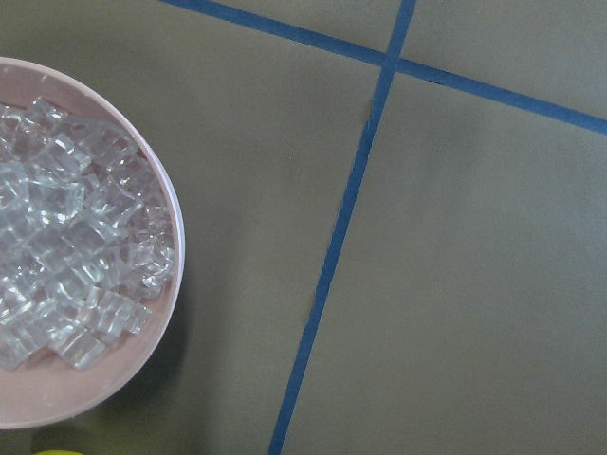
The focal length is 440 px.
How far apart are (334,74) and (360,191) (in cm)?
8.7

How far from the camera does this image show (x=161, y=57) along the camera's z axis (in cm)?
31.7

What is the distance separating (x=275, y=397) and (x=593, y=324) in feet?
0.833

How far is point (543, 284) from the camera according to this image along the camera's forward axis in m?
0.337

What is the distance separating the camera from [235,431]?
0.343m

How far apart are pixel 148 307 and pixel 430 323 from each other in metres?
0.207

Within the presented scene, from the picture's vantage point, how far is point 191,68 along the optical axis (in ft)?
1.042

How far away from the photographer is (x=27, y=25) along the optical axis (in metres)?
0.314

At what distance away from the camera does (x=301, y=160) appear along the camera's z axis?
32.5 centimetres

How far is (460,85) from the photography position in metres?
0.321

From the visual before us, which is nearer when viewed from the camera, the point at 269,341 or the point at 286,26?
the point at 286,26

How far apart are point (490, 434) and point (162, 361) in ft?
0.867

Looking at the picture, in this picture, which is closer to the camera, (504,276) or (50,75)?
(50,75)

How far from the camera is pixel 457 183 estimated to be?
328 millimetres

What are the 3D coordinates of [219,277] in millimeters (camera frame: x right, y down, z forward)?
(-64, 39, 332)

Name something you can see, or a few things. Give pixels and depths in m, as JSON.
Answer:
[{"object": "pink bowl", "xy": [179, 244], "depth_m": 0.234}, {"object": "ice", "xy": [67, 245], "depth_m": 0.271}]

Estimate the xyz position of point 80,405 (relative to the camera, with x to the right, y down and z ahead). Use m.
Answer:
(-0.130, 0.104, 0.253)

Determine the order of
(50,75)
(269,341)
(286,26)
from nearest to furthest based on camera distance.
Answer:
(50,75) → (286,26) → (269,341)
